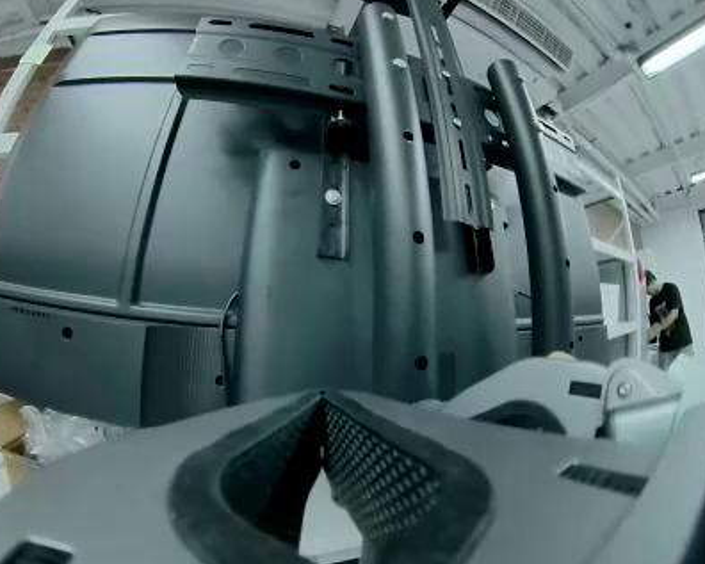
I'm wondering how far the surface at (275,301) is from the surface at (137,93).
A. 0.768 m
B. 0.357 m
B.
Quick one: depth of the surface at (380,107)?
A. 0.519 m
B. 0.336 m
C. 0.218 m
C.
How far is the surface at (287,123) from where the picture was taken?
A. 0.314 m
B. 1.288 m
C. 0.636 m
A.
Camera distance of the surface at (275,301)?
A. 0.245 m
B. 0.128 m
A.
